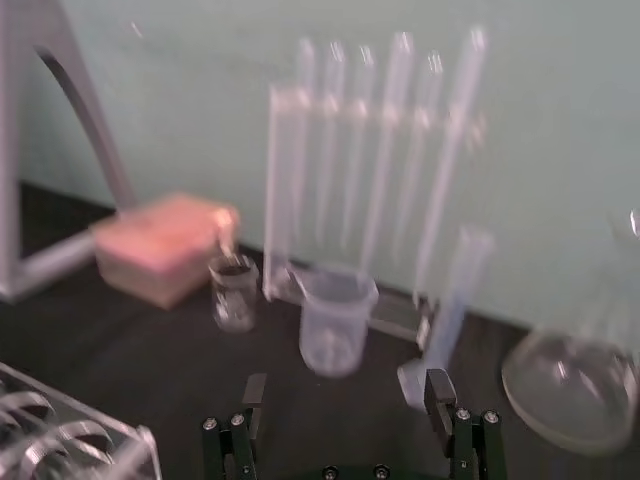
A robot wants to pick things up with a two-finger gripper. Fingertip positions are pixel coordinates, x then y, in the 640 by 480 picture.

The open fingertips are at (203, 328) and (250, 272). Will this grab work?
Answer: No

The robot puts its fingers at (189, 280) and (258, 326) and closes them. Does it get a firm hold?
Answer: Yes

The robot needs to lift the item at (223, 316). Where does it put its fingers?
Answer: [[203, 274], [269, 317]]

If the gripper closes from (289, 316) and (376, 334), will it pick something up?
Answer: Yes

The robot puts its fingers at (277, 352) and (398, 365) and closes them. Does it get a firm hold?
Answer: No

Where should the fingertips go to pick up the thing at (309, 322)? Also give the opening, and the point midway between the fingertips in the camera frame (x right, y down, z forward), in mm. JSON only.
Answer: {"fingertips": [[287, 308], [384, 322]], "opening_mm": 79, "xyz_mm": [9, 55, 317]}

